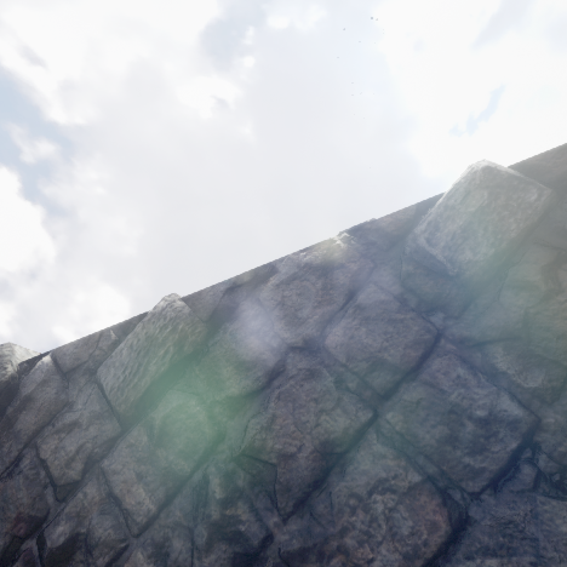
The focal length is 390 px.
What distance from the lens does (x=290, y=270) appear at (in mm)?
2185

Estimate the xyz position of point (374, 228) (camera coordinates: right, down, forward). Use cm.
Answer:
(50, -30, 209)

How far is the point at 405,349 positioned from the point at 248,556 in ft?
3.60

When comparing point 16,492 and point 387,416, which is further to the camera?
point 16,492

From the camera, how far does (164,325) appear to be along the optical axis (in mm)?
2298

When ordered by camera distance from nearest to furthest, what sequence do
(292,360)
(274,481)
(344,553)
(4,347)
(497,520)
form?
(497,520) < (344,553) < (274,481) < (292,360) < (4,347)

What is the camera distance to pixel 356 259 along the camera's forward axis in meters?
2.05

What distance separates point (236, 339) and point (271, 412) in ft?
1.47

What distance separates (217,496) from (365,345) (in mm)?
967

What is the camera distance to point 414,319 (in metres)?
1.79

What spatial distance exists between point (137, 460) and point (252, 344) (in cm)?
83

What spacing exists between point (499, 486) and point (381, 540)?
0.49m

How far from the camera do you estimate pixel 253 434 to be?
1.87 m

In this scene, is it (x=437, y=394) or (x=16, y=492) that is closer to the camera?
(x=437, y=394)

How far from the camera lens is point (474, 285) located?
5.63 feet

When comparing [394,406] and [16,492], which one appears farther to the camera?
[16,492]

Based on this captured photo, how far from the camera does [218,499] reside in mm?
1803

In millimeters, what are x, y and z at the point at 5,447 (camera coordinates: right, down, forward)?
(-1689, 999, 2454)

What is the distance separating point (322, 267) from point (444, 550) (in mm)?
1323

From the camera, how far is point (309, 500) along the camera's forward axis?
5.41 feet

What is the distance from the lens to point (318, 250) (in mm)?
2170

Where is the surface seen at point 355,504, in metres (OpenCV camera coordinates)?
(0.29, 0.89, 1.57)

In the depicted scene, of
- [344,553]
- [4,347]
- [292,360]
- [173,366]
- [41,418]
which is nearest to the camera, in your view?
[344,553]
